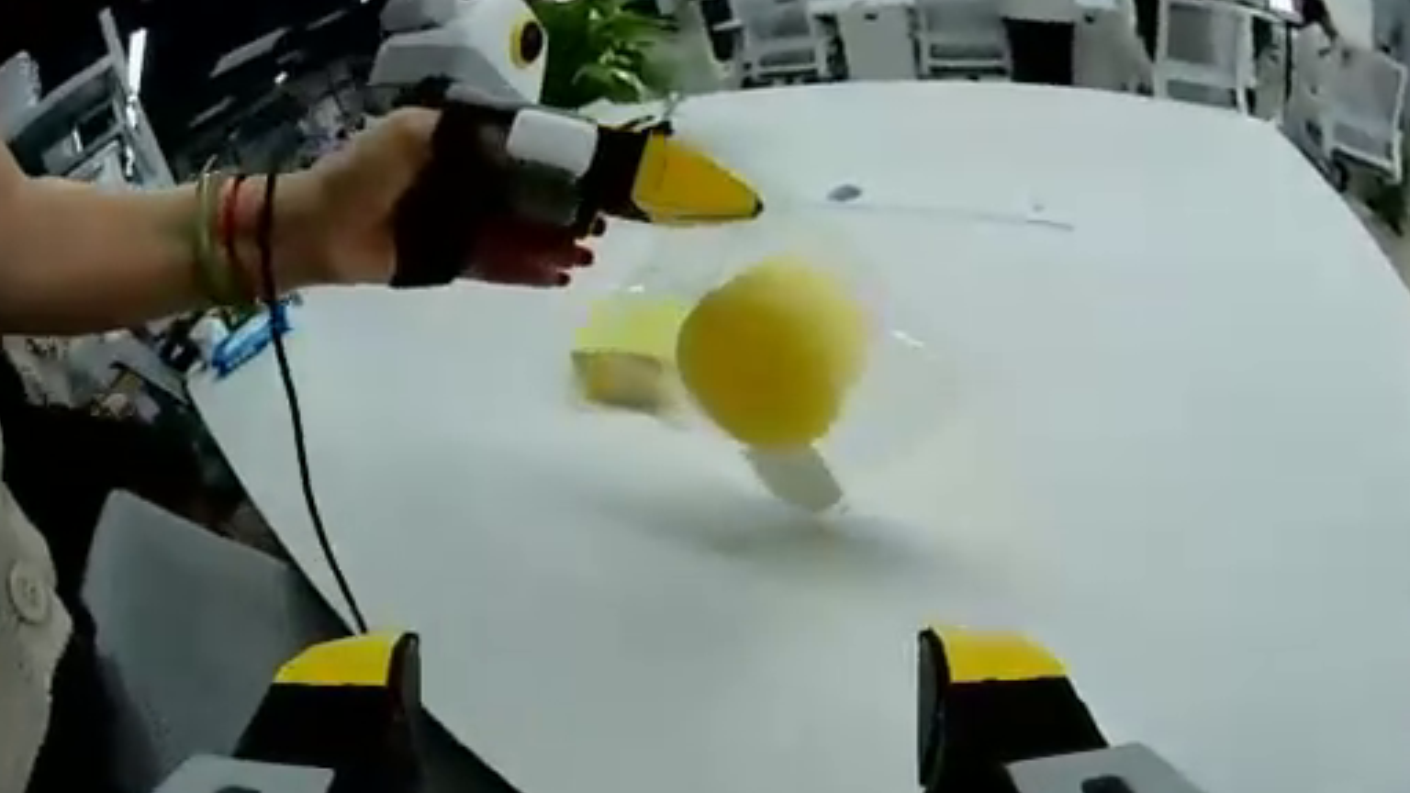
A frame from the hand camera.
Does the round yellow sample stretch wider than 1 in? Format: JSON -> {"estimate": true}
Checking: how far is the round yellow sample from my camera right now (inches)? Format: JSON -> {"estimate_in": 9.1}
